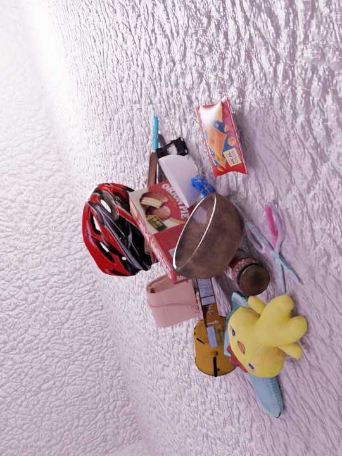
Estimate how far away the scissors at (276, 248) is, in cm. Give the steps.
Opposite edges: (264, 207), (301, 282)
True span parallel to the image plane ≈ 14.0 cm
Span in pixels = √((301 − 264)² + (282 − 207)²) = 84 px
Focal length ≈ 580 px
Distance = focal length × true span / span in pixels = 580 × 14.0 / 84 = 96.7 cm
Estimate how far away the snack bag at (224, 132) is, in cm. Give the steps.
Opposite edges: (224, 96), (245, 174)
True span parallel to the image plane ≈ 13.4 cm
Span in pixels = √((245 − 224)² + (174 − 96)²) = 81 px
Distance = focal length × true span / span in pixels = 580 × 13.4 / 81 = 96.0 cm
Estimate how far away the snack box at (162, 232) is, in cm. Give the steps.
Opposite edges: (135, 190), (186, 280)
True span parallel to the image plane ≈ 21.3 cm
Span in pixels = √((186 − 135)² + (280 − 190)²) = 103 px
Distance = focal length × true span / span in pixels = 580 × 21.3 / 103 = 119.9 cm
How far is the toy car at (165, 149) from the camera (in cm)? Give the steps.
Opposite edges: (155, 152), (186, 145)
True span parallel to the image plane ≈ 6.8 cm
Span in pixels = √((186 − 155)² + (152 − 145)²) = 32 px
Distance = focal length × true span / span in pixels = 580 × 6.8 / 32 = 123.2 cm
